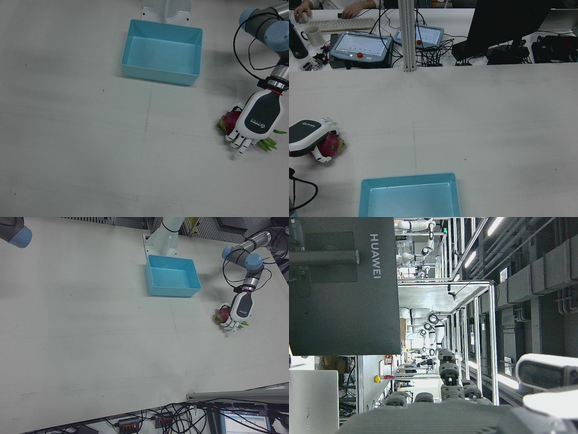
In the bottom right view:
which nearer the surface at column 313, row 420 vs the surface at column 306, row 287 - The surface at column 306, row 287.
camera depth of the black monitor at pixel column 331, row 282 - 0.651 metres.
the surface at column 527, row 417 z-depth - 0.074 metres.
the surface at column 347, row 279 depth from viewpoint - 0.648 metres.
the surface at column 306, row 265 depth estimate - 0.570 metres.
